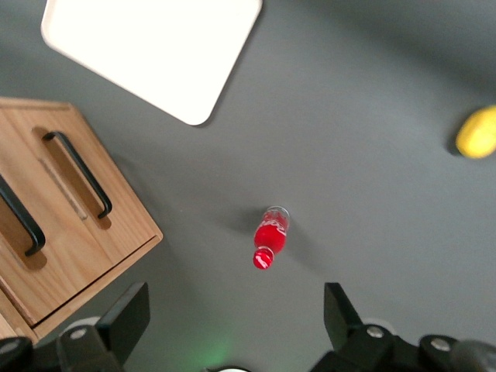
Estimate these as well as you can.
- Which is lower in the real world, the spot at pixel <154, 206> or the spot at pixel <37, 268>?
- It's the spot at pixel <154, 206>.
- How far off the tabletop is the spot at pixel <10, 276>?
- It's 31.6 centimetres up.
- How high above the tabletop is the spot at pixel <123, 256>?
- Its height is 14.3 centimetres.
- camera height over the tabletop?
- The camera is at 57.5 centimetres.
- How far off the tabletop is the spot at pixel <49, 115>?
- It's 8.1 centimetres up.
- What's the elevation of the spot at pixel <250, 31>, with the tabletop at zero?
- Its height is 0.0 centimetres.
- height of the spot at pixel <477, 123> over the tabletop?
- It's 3.7 centimetres up.
